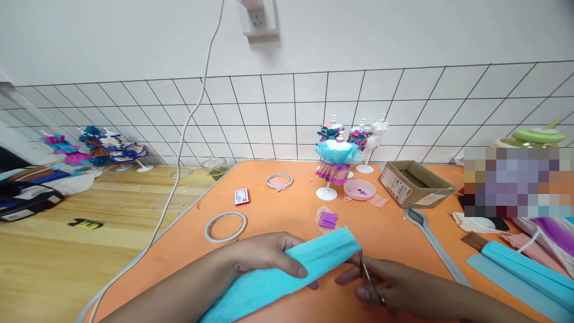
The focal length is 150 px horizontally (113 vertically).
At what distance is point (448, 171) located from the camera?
492 mm

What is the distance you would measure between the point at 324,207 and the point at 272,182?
211mm

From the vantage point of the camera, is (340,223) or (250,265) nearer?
(250,265)

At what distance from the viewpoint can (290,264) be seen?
0.650ft

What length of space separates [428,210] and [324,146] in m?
0.37

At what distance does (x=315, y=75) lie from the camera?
1.393ft

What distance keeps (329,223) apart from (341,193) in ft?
0.42

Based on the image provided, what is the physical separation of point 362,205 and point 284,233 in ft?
0.85

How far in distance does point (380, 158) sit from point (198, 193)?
0.73 m

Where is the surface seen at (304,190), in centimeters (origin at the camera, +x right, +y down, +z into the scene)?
(5.7, 12.5, 46.9)

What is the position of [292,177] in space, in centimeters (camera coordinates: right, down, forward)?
(2.1, 7.8, 53.7)

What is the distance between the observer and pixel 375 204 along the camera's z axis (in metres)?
0.39

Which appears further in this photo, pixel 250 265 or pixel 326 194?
pixel 326 194

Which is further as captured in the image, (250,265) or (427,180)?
(427,180)

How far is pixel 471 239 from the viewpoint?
0.919ft

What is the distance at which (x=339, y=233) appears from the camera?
21.7cm

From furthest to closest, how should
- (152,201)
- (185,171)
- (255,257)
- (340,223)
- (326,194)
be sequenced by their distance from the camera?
1. (185,171)
2. (152,201)
3. (326,194)
4. (340,223)
5. (255,257)

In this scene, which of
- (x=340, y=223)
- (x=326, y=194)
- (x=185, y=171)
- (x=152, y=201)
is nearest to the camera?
(x=340, y=223)

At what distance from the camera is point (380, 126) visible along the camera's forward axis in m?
0.41

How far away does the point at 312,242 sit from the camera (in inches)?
8.64

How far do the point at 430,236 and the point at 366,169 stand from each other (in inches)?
11.99

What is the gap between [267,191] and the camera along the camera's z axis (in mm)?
478

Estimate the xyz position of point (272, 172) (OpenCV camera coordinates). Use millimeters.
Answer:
(-55, 59, 585)
